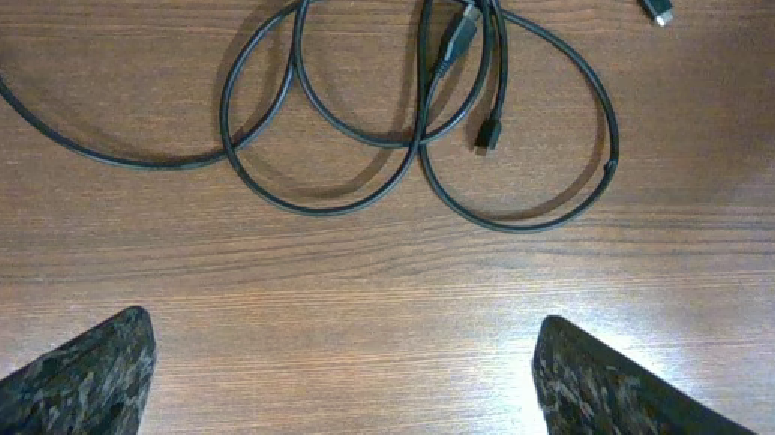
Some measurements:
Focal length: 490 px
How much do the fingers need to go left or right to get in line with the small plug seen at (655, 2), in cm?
Right 21.9cm
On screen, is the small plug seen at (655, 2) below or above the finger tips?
Above
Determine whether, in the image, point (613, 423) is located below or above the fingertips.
Below
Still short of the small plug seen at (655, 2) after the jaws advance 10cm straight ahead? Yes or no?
Yes
